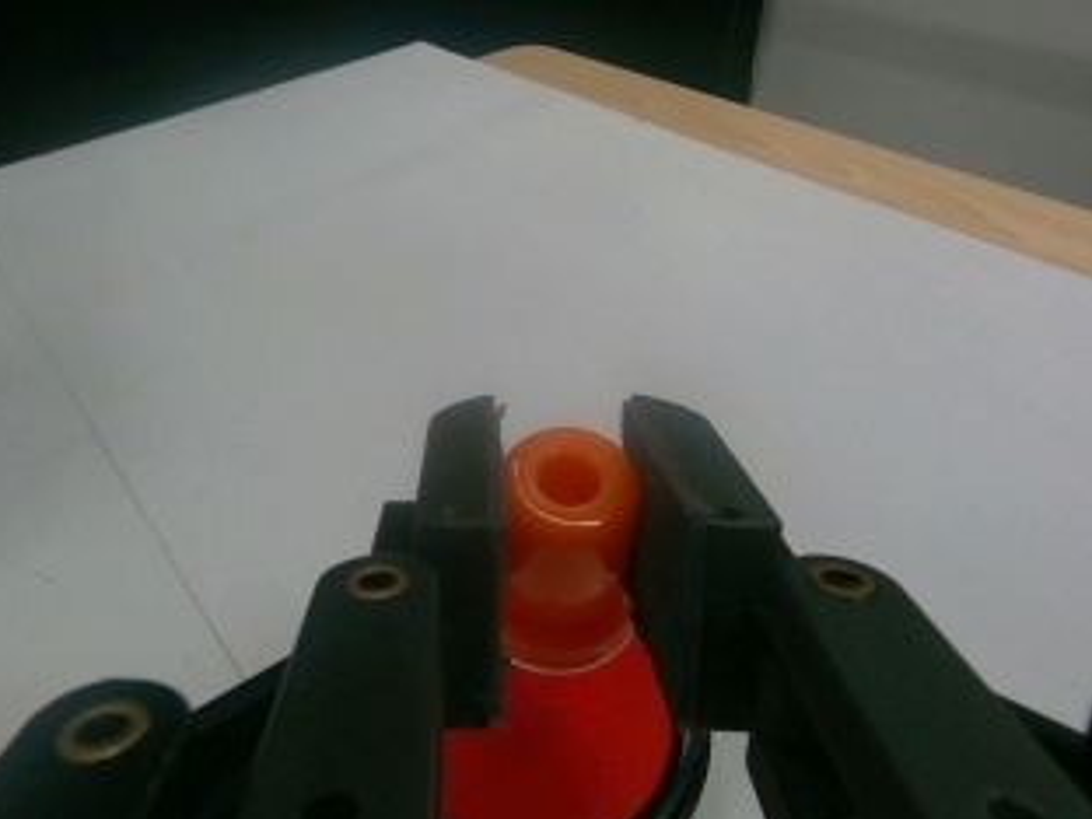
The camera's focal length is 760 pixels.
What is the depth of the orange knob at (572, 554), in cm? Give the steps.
Physical size ≈ 3.1 cm
Edges: (572, 428), (572, 670)
Size in pixels = 670 - 428 = 242 px
Distance from the camera = focal length · physical size / size in pixels = 760 · 3.1 / 242 = 9.7 cm
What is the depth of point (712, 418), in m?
0.23
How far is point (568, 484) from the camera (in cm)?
9.5
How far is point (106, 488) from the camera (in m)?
0.22
